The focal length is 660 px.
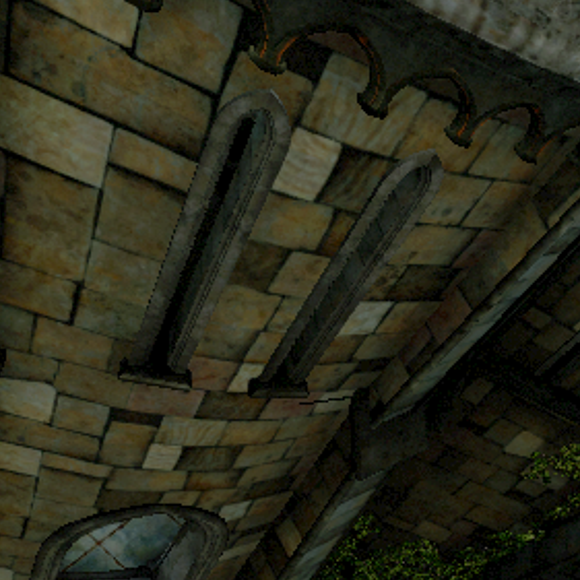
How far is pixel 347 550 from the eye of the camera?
10.5 meters

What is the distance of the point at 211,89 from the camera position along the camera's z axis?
378 cm

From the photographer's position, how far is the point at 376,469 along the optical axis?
6678 millimetres

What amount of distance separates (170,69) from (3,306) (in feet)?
7.54

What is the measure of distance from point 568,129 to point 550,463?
579 cm

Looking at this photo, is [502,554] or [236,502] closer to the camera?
[236,502]

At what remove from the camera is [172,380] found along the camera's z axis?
5431mm

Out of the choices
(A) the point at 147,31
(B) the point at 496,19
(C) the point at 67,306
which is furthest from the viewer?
(C) the point at 67,306

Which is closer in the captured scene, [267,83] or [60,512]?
[267,83]

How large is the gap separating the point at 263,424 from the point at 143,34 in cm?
366

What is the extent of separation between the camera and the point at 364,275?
4899 millimetres

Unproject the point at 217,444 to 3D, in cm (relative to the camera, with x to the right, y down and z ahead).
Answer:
(-67, 150, 643)

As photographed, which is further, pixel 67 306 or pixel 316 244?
pixel 67 306

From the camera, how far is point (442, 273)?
5.27 meters

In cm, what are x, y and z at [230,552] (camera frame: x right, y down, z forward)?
(-81, 350, 868)

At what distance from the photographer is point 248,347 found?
5.37 m

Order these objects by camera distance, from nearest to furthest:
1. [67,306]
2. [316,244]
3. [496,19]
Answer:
[496,19]
[316,244]
[67,306]

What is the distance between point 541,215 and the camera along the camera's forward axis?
479 centimetres

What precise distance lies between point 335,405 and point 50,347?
8.46 ft

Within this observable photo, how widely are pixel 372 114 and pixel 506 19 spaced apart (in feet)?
2.68

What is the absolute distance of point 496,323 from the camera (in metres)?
5.85

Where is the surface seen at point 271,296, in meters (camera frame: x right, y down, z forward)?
(-0.10, 0.08, 4.93)

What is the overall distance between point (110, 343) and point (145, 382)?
379mm
